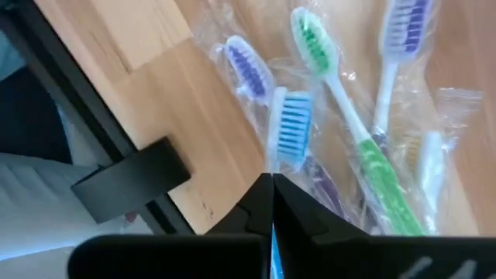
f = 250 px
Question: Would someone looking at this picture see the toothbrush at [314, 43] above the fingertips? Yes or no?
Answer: Yes

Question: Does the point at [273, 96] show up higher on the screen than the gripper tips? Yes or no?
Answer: Yes

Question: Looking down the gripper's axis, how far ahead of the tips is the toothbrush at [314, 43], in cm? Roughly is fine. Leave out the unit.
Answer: 2

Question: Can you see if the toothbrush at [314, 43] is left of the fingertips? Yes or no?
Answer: No

